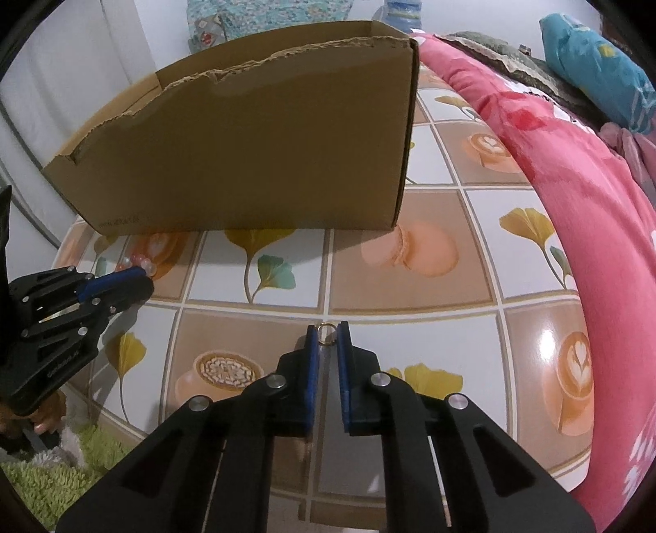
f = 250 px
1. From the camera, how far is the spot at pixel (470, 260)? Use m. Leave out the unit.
0.134
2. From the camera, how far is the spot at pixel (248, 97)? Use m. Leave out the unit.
0.085
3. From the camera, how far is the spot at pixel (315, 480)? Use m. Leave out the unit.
0.092
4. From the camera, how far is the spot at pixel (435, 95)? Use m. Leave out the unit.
0.241
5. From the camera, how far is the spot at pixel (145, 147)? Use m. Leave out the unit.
0.104
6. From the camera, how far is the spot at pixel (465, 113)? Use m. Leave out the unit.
0.211
